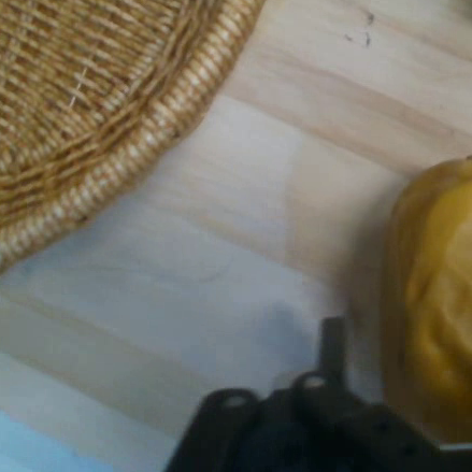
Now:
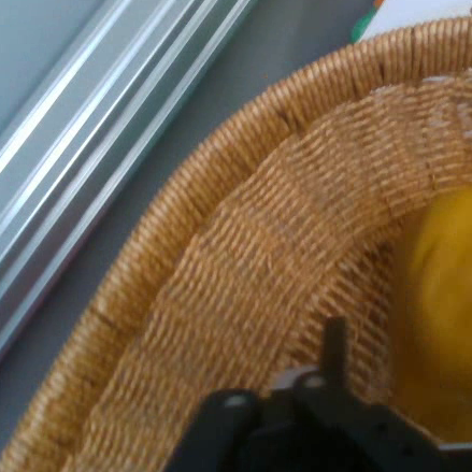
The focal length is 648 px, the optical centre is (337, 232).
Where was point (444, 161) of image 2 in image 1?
out of view
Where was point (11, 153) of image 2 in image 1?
out of view
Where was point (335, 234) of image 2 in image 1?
out of view
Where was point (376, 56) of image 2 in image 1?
out of view
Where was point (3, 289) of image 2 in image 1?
out of view
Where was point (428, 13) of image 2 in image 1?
out of view
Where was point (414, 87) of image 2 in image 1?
out of view
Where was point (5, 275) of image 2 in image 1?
out of view
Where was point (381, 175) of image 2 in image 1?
out of view
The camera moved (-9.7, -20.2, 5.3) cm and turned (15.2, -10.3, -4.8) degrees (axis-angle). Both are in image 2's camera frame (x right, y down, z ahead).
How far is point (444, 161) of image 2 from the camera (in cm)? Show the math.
In image 1: out of view, so can't triangulate
Depth by eye ≈ 27.6 cm
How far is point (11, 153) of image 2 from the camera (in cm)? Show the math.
In image 1: out of view, so can't triangulate
Depth by eye ≈ 31.6 cm
